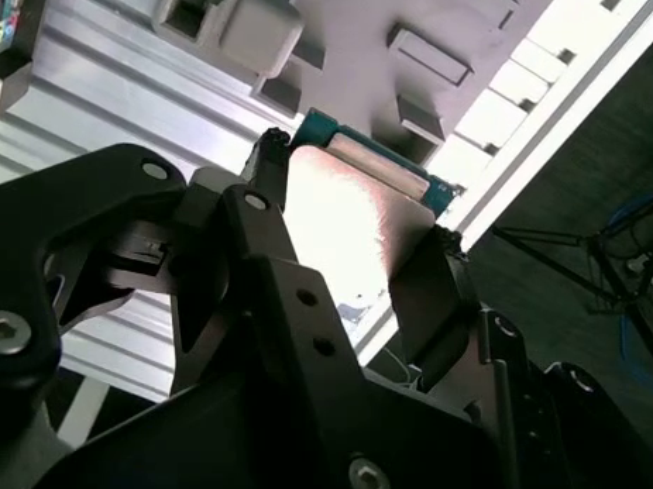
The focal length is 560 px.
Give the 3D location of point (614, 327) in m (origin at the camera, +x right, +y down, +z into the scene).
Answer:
(0.823, 0.238, 1.614)

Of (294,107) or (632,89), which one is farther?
(632,89)

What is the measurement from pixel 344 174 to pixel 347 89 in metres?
0.266

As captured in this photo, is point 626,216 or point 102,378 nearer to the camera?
point 102,378

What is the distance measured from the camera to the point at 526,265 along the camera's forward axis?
150.1 centimetres

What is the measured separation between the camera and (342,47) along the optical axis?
0.372 metres

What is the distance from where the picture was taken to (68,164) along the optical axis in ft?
0.303

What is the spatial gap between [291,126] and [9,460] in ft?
1.225

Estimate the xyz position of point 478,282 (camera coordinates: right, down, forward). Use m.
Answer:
(0.415, 0.104, 1.541)

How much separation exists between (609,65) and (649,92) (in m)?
1.003

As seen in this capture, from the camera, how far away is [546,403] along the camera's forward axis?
94 mm

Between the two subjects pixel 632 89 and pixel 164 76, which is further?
pixel 632 89

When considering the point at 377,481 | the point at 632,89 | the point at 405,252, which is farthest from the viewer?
the point at 632,89

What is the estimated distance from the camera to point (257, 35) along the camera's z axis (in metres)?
0.234

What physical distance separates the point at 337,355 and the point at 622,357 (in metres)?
1.855

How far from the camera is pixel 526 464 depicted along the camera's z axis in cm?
7.8

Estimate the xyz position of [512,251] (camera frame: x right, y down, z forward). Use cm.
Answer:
(48.6, 1.8, 147.4)

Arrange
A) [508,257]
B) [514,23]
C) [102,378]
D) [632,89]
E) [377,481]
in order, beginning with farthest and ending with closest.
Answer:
[508,257], [632,89], [102,378], [514,23], [377,481]

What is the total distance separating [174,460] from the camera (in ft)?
0.203

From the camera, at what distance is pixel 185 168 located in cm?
43.6

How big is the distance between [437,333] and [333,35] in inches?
11.29

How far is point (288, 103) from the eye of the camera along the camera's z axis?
36.6 cm

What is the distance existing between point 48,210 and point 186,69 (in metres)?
0.338
